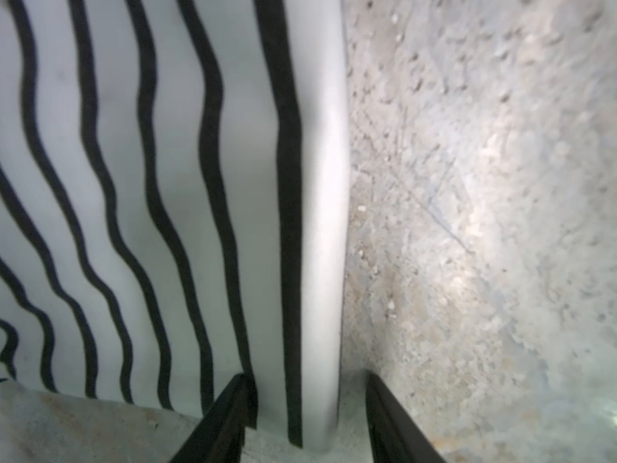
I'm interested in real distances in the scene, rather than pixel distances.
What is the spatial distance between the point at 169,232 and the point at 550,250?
0.115 m

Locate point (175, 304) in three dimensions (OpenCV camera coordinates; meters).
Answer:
(-0.051, 0.026, 0.099)

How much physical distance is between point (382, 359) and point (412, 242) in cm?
4.3

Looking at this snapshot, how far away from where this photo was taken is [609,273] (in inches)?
2.81

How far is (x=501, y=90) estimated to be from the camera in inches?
2.51

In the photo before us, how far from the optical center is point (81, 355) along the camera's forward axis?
11.9cm

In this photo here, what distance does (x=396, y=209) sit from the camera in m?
0.076

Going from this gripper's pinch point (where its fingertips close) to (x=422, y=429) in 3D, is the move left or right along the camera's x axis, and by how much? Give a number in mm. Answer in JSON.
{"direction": "right", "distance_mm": 44}

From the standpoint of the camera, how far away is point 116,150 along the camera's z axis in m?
0.079

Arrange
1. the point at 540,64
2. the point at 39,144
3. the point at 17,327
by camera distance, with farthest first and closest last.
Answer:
the point at 17,327, the point at 39,144, the point at 540,64

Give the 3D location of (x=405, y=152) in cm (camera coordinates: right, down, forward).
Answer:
(2.7, -2.0, 7.1)

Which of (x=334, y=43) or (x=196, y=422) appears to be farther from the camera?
(x=196, y=422)

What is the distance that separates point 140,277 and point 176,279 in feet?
0.047

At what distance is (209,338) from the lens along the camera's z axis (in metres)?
0.100

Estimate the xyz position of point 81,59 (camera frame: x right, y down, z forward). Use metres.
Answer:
(-0.062, -0.044, 0.071)

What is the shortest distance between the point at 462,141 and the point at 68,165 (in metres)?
0.118

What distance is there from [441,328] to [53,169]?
5.38 inches

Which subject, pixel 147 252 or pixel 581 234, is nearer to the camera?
pixel 581 234

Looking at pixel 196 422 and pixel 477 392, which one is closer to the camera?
pixel 477 392

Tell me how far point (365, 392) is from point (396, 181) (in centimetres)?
7.6

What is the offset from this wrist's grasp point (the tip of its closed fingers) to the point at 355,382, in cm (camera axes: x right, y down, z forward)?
(1.8, 0.2, 0.4)

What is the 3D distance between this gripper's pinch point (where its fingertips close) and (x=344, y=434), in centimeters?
3.5

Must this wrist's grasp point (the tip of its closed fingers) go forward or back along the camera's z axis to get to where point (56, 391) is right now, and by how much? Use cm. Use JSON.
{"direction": "forward", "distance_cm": 3.6}

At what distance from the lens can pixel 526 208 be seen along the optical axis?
70 millimetres

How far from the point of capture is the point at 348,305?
3.51 inches

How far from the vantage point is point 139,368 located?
0.375 feet

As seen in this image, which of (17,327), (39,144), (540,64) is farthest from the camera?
(17,327)
